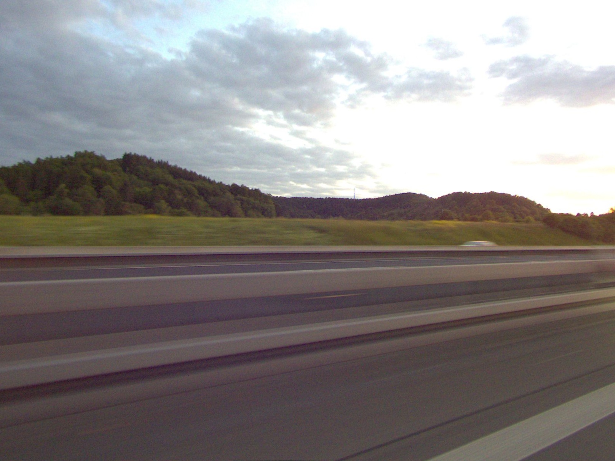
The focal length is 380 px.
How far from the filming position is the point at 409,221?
69427 millimetres

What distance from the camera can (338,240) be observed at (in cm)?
4737

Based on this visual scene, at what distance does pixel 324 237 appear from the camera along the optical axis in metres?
47.6

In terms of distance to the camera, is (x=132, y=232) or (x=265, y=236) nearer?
(x=132, y=232)

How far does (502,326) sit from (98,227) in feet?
126

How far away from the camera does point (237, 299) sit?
112 inches

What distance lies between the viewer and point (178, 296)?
8.56 feet

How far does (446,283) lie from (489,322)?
640 mm

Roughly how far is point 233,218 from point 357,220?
2256 cm

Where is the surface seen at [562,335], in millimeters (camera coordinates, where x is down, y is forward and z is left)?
(1562, 6047, -3932)

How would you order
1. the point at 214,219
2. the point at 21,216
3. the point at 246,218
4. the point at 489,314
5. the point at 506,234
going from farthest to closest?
the point at 506,234, the point at 246,218, the point at 214,219, the point at 21,216, the point at 489,314

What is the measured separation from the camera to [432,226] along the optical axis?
61985mm

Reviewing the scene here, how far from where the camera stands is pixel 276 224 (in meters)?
49.1

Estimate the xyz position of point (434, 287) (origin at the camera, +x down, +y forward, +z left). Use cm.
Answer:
(63, 438, -144)

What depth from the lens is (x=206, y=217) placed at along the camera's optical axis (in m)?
45.4

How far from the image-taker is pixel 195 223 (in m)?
41.7

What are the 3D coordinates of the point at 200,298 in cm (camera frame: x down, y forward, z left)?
(48, 271, 77)

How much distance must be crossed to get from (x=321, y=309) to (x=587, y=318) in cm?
456

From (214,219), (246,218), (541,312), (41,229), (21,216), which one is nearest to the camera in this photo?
(541,312)

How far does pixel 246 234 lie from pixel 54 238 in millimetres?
18426

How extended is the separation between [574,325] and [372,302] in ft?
11.6

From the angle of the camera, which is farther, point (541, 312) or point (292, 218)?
point (292, 218)

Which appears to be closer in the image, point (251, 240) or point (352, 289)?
point (352, 289)
